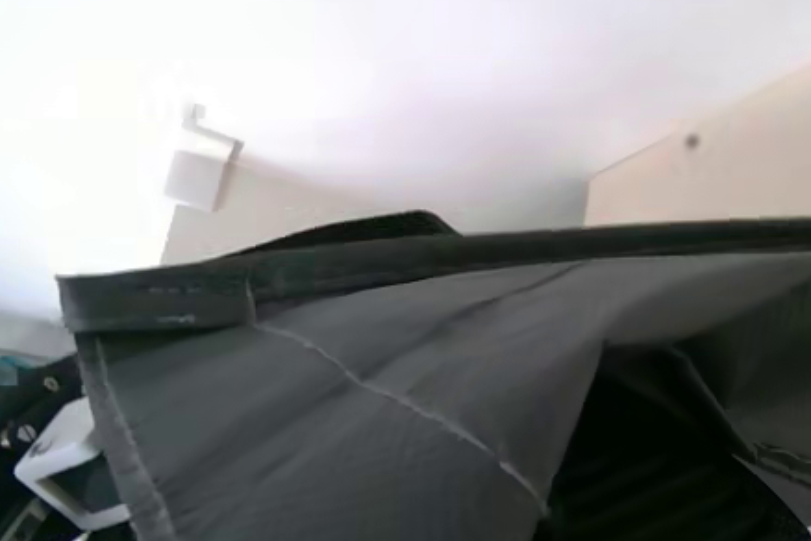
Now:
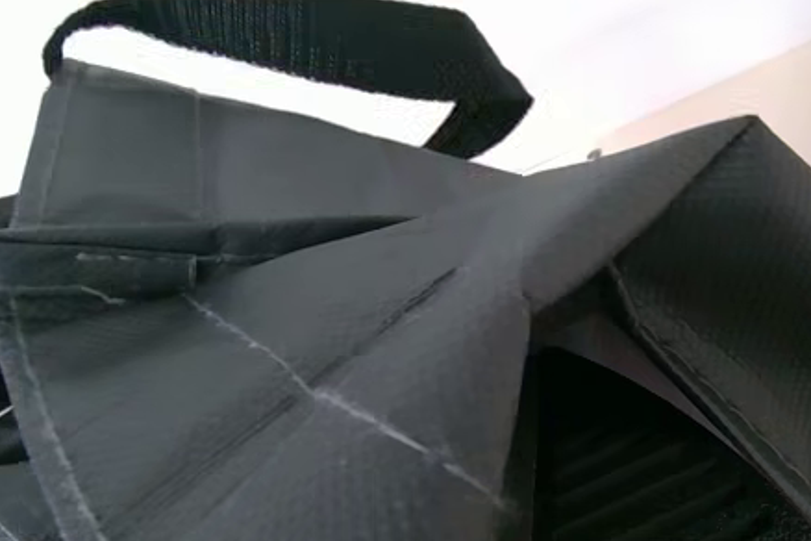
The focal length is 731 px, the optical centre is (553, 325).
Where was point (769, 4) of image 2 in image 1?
out of view
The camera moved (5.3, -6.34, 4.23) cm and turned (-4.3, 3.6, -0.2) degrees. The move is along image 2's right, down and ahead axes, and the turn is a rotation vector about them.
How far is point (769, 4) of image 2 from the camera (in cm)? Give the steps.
In image 1: out of view, so can't triangulate
Depth by eye ~ 44.6 cm
